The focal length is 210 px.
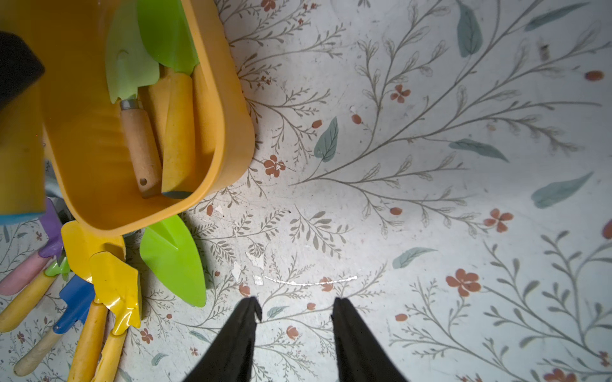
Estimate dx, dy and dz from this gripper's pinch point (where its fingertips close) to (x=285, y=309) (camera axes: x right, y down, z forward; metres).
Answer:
(-0.010, 0.055, 0.104)

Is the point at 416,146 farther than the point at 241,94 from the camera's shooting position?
No

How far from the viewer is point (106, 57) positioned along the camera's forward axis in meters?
0.226

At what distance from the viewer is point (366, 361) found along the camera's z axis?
6.0 centimetres

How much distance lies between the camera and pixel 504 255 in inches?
5.83

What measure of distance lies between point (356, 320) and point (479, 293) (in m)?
0.137

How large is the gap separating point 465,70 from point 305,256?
17.5 centimetres

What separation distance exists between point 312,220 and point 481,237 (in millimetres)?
121

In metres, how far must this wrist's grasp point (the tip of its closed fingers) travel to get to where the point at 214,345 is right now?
0.039

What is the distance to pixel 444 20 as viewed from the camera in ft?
0.483

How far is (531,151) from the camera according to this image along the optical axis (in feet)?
0.457

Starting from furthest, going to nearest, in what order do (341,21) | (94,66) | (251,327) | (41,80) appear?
(94,66) → (41,80) → (341,21) → (251,327)

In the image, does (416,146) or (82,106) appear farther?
(82,106)

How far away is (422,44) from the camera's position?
6.00 inches

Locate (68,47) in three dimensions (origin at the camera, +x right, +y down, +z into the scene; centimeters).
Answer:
(-22.7, -13.0, 21.3)

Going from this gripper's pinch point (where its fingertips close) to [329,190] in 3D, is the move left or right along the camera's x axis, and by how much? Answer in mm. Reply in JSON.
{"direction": "right", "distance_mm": 27}

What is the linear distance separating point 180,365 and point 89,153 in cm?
23.2

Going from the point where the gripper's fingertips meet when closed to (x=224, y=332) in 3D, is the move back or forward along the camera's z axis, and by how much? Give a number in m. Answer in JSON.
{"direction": "back", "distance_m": 0.023}

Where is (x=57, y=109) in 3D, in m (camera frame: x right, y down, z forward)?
(-0.212, -0.064, 0.190)

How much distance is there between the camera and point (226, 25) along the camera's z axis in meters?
0.192

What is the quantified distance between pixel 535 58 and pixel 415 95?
6.8 centimetres

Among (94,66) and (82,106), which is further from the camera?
(94,66)

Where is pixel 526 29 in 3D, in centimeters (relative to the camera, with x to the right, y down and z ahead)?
(14.5, -9.2, 13.5)

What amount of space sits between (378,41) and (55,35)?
30.0 centimetres

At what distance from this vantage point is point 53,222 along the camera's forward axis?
0.884ft

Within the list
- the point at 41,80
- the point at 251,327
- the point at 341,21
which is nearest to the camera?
the point at 251,327

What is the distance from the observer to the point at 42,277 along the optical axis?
0.288 m
